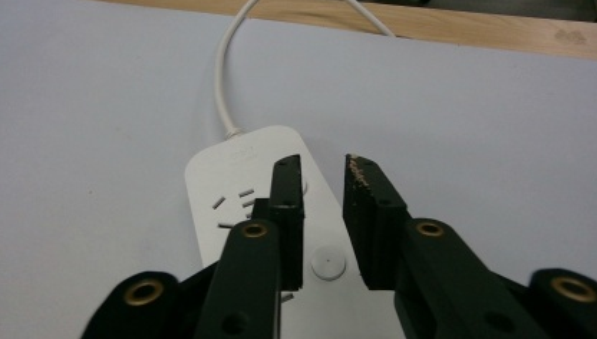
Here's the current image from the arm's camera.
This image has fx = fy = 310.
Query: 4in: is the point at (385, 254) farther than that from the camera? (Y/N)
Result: N
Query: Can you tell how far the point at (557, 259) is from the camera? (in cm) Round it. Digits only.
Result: 15
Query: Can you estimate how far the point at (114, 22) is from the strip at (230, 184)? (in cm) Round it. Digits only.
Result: 34
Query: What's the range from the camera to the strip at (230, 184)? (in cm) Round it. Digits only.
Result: 16
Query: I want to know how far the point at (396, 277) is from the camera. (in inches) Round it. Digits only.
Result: 3
